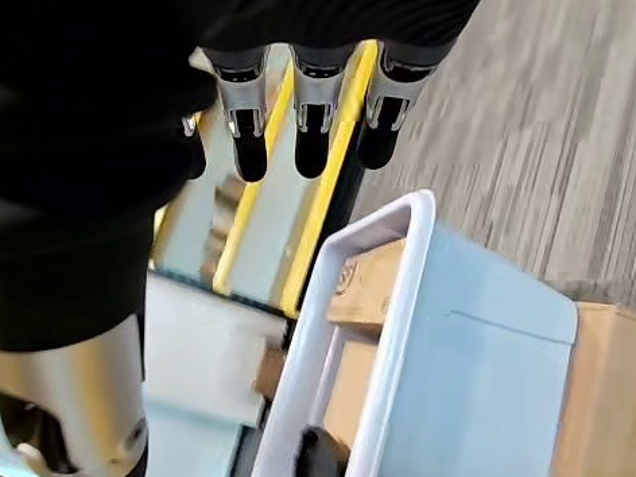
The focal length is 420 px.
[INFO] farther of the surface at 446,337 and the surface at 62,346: The surface at 446,337
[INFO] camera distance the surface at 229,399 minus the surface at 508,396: 1.402 m
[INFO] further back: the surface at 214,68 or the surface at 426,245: The surface at 426,245
